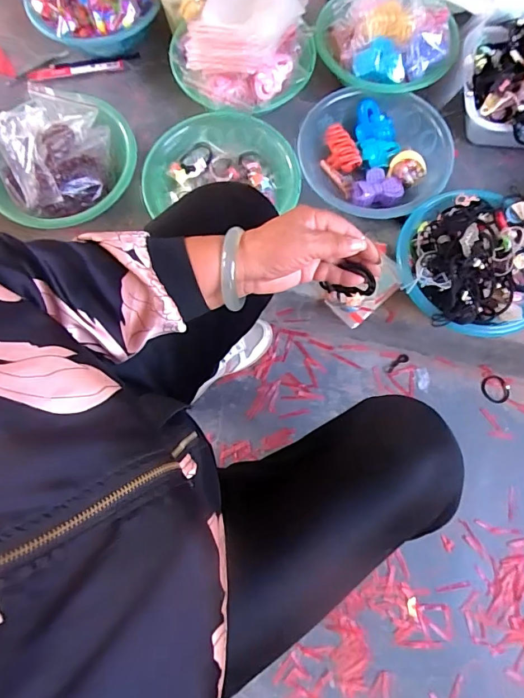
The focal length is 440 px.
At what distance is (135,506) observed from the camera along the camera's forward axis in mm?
231

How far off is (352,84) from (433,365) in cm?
52.7

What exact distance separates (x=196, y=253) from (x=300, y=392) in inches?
19.51

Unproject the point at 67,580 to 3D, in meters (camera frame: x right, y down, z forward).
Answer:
(-0.085, 0.100, 0.196)

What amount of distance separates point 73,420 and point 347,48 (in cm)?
74.9

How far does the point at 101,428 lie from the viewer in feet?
0.83

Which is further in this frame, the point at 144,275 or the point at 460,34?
the point at 460,34

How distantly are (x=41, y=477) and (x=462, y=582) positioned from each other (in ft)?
2.54

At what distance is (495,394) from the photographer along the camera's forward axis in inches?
32.77

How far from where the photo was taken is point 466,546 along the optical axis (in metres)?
0.77

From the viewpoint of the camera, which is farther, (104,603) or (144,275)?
(144,275)

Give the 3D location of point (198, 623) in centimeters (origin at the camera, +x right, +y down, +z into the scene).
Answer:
(-3.3, 14.2, 23.3)

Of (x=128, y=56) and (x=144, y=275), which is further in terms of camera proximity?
(x=128, y=56)

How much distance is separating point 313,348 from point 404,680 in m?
0.57

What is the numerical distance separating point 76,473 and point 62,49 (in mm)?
919

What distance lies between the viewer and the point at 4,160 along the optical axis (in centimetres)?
68.7

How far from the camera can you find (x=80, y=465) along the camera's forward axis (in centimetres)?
23.6

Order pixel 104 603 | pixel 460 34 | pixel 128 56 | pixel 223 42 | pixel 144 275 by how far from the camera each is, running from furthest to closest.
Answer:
1. pixel 128 56
2. pixel 460 34
3. pixel 223 42
4. pixel 144 275
5. pixel 104 603

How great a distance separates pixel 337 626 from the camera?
2.437 feet

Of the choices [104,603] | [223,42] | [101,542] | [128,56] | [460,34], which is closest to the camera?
[104,603]

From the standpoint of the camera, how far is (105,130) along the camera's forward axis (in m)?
0.73

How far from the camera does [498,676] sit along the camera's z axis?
2.380 ft

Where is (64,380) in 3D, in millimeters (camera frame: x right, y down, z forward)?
(-118, 18, 264)
